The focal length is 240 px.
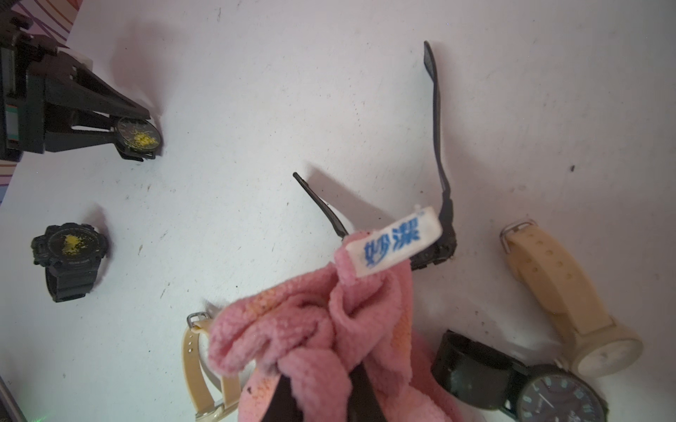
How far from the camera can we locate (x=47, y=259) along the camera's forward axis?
0.23m

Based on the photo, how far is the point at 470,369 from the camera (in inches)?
4.85

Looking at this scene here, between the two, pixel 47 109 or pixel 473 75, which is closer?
pixel 473 75

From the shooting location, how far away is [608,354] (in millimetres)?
116

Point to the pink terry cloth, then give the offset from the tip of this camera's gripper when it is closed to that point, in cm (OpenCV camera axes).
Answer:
(310,328), offset (-0.6, -1.6, -2.2)

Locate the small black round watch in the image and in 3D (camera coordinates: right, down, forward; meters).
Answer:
(139,135), at (-0.198, -0.074, 0.249)

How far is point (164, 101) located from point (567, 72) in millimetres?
362

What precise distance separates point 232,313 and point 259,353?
0.58 inches

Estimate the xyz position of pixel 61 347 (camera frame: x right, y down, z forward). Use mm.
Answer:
(-305, 147, 272)

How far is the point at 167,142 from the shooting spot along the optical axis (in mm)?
259

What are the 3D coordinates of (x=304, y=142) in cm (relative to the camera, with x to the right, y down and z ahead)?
(-1.9, -5.4, 20.3)

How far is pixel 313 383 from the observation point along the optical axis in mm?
64

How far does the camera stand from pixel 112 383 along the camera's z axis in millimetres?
238

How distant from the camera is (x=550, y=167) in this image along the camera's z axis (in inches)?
5.76

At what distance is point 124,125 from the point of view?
0.24m

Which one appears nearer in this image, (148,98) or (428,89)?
(428,89)

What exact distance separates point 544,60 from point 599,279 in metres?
0.13

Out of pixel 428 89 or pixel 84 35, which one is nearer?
pixel 428 89

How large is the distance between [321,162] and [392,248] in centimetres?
13.1
